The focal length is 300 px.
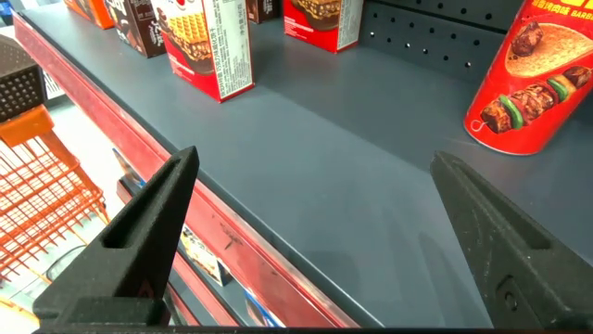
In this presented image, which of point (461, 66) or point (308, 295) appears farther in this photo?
point (461, 66)

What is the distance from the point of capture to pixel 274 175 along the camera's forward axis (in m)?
0.25

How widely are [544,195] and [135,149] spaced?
1.156 ft

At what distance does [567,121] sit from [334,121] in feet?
0.73

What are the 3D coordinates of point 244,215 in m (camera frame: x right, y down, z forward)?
(-0.037, 0.038, 0.227)

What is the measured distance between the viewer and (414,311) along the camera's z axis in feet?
0.56

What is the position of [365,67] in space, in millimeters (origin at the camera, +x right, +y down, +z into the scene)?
(88, -121, 375)

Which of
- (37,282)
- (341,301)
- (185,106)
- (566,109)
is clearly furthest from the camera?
(37,282)

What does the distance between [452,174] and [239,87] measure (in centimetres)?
26.3

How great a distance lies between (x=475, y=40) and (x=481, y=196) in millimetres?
319

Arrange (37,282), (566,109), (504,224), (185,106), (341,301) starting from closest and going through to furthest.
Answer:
(504,224), (341,301), (566,109), (185,106), (37,282)

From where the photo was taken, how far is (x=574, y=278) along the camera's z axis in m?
0.07

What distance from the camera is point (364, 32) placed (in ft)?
1.39

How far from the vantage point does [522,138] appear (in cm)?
24.6

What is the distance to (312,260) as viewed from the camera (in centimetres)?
19.4

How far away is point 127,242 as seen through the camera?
3.17 inches

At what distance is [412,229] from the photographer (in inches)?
8.21

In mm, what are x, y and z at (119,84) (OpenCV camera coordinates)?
(-202, -92, 348)

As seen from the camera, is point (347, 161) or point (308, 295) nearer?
point (308, 295)

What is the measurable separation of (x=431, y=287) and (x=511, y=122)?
0.16m

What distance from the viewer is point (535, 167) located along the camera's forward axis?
0.25 metres

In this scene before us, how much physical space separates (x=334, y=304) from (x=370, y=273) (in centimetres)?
3.0

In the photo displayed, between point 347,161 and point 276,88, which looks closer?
point 347,161
